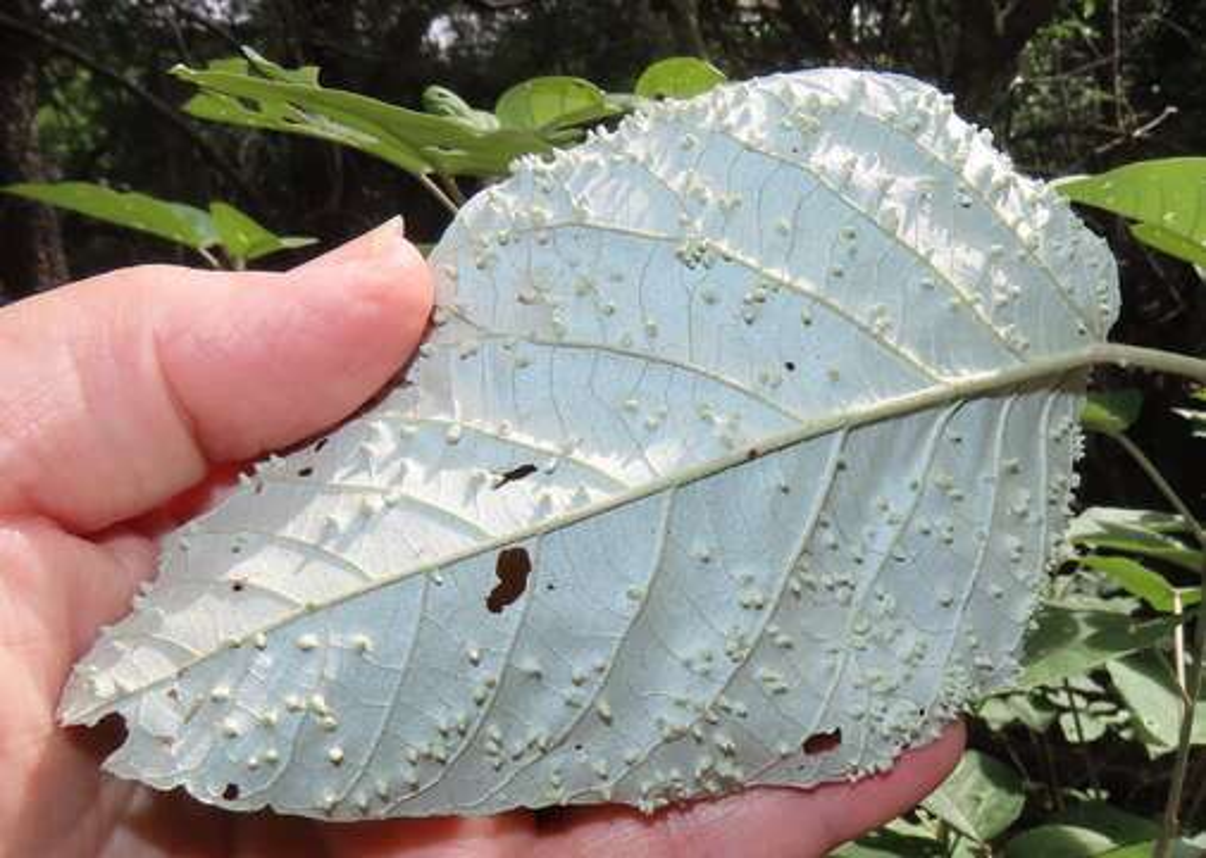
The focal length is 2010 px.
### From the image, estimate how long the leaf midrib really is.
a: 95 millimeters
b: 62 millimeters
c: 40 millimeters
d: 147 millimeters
d

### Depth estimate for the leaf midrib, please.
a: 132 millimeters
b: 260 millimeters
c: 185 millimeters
b

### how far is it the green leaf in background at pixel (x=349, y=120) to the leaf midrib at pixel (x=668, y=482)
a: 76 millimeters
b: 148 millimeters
a

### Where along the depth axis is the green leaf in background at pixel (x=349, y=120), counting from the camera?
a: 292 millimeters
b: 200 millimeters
a

